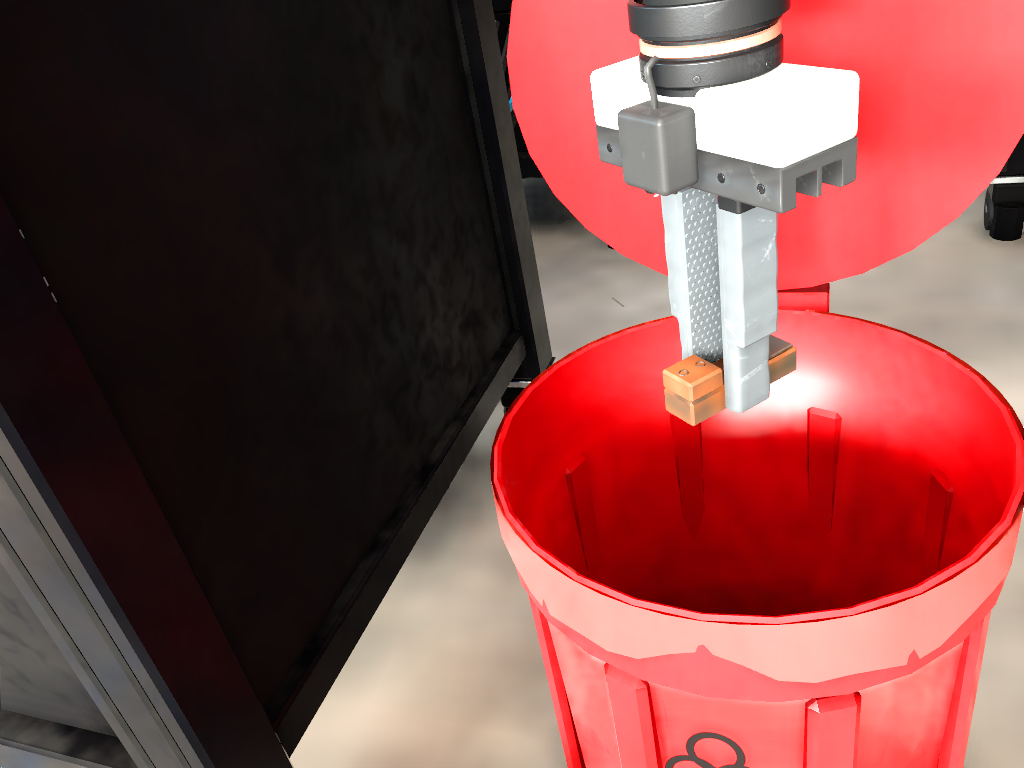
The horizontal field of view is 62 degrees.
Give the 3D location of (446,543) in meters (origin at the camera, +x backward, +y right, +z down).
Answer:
(-1.062, -0.082, 0.199)

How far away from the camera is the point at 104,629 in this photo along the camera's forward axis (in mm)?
491

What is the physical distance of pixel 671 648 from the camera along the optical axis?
44.6cm

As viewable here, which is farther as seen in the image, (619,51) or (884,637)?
(619,51)

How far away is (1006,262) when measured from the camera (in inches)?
55.43

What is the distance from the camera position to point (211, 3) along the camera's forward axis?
1.865 ft

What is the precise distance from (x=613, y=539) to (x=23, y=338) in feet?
1.61

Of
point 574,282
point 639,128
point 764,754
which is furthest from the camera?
point 574,282

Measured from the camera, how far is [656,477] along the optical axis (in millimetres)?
744

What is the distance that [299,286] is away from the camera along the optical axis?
67.1cm

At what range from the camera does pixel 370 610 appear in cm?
76.3

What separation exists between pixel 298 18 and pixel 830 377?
0.50 m

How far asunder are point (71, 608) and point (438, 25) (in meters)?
0.66

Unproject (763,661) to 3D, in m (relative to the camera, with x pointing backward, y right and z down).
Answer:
(-0.430, 0.127, 0.140)

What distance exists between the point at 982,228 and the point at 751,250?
134.5 centimetres

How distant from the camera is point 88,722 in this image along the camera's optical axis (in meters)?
0.65

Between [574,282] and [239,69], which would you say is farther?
[574,282]

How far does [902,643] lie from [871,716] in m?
0.08

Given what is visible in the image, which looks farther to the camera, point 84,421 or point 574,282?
point 574,282

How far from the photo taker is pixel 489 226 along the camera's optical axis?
102.4 centimetres

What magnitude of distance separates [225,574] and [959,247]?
4.483ft

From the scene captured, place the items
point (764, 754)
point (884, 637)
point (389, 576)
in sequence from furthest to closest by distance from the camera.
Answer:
point (389, 576)
point (764, 754)
point (884, 637)

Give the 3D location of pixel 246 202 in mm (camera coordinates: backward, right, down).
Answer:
(-609, -190, -130)
